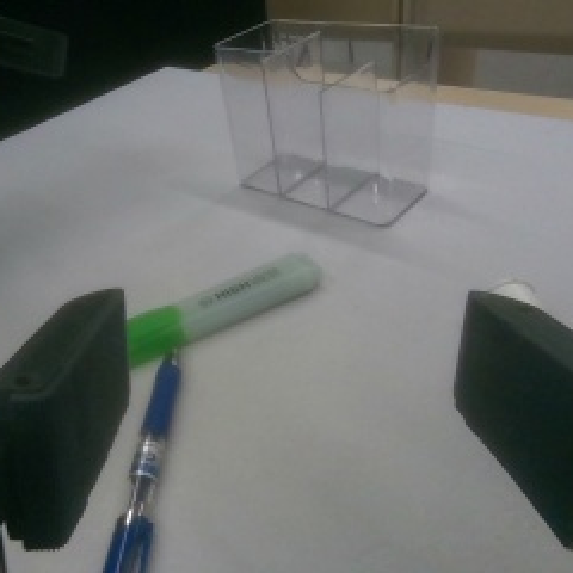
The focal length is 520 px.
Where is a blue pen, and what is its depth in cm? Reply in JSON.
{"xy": [134, 528], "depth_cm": 18.6}
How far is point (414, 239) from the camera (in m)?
0.31
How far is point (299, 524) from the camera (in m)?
0.19
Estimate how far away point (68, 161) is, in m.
0.48
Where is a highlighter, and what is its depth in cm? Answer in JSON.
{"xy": [163, 328], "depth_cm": 26.0}
